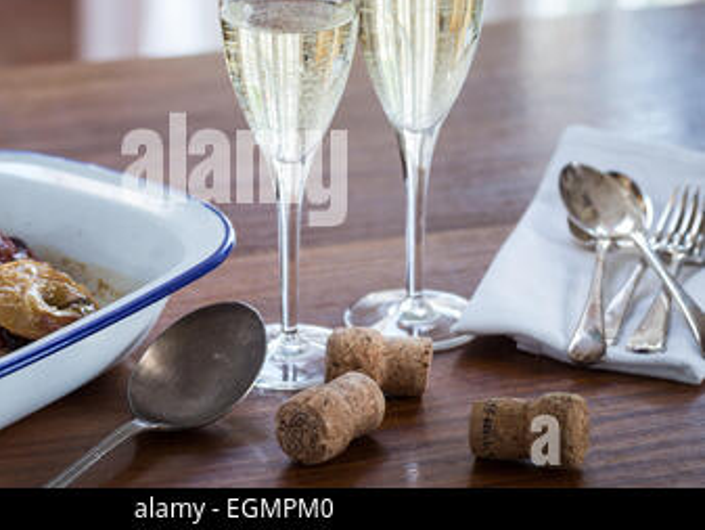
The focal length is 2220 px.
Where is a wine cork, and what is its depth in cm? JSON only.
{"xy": [524, 428], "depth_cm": 87.1}
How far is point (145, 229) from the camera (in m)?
0.985
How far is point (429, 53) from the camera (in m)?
0.950
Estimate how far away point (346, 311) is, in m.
1.017
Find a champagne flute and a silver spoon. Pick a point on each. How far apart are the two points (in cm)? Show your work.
Champagne flute: pixel (287, 80), depth ≈ 91.4 cm
Silver spoon: pixel (187, 378), depth ≈ 91.8 cm
Offset across the image ≈ 13.0 cm
Depth offset = 91.8 - 91.4 = 0.4 cm
Straight-line distance = √(offset across the image² + depth offset²) = √(13.0² + 0.4²) = 13.0 cm
